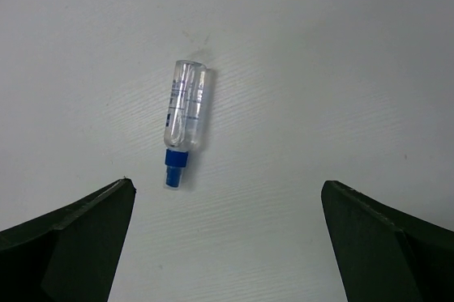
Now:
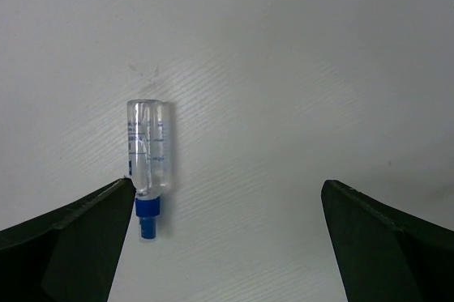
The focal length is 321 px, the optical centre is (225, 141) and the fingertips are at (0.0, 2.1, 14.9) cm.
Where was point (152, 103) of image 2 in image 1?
[198, 66]
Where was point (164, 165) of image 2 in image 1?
[197, 125]
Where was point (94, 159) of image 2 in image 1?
[136, 110]
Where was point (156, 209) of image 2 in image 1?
[184, 161]
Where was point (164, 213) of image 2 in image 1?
[190, 168]
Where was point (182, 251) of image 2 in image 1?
[199, 204]
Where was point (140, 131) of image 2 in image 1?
[184, 89]
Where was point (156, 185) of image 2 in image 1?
[187, 141]
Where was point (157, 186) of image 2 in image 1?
[188, 142]
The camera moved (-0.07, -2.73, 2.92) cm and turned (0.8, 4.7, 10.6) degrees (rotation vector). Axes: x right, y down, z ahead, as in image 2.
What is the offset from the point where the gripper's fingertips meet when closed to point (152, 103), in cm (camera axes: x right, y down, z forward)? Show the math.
In image 1: (198, 66)
Lens distortion: small
Corrected for the turn = (198, 66) rotated by (-0.8, -4.7, -10.6) degrees = (158, 79)
Parallax in y = 79 − 103 = -24 px
Pixels from centre = 79 − 141 = -62 px
Depth = (focal length × move down − pixels from centre × move ahead) ÷ parallax = (321 × (-2.73) − (-62) × 2.92) ÷ (-24) = (-876.33 − (-181.04)) ÷ (-24) = -695.29 ÷ (-24) = 29.0 cm
Right of the camera = (x − centre x) × depth ÷ focal length = (152 − 225) × 29.0 ÷ 321 = -6.6 cm
Down from the camera = (y − centre y) × depth ÷ focal length = (103 − 141) × 29.0 ÷ 321 = -3.4 cm
Offset = (right, down, depth) − fingertips = (-6.6, -3.4, 29.0) − (0.0, 2.1, 14.9) = (-6.6, -5.5, 14.1) cm
Between the fingers? no
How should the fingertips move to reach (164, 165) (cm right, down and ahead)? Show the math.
In image 1: (197, 125)
Lens distortion: small
Corrected for the turn = (197, 125) rotated by (-0.8, -4.7, -10.6) degrees = (168, 137)
Parallax in y = 137 − 165 = -28 px
Pixels from centre = 137 − 141 = -4 px
Depth = (focal length × move down − pixels from centre × move ahead) ÷ parallax = (321 × (-2.73) − (-4) × 2.92) ÷ (-28) = (-876.33 − (-11.68)) ÷ (-28) = -864.65 ÷ (-28) = 30.9 cm
Right of the camera = (x − centre x) × depth ÷ focal length = (164 − 225) × 30.9 ÷ 321 = -5.9 cm
Down from the camera = (y − centre y) × depth ÷ focal length = (165 − 141) × 30.9 ÷ 321 = 2.3 cm
Offset = (right, down, depth) − fingertips = (-5.9, 2.3, 30.9) − (0.0, 2.1, 14.9) = (-5.9, 0.2, 16.0) cm
Between the fingers? no
